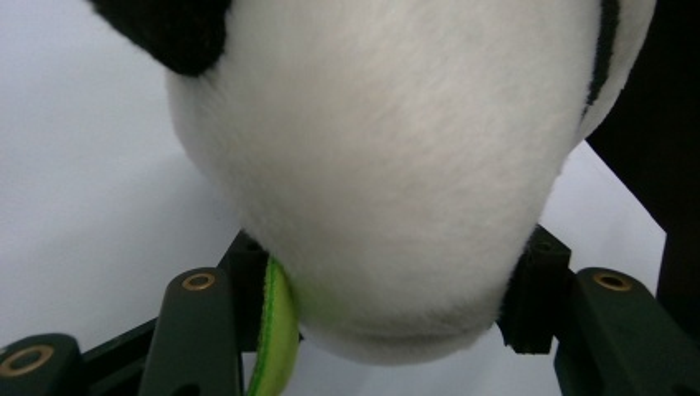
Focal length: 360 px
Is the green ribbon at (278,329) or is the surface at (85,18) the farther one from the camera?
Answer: The surface at (85,18).
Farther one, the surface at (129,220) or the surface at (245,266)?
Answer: The surface at (129,220).
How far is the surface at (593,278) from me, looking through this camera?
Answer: 7.0 centimetres.
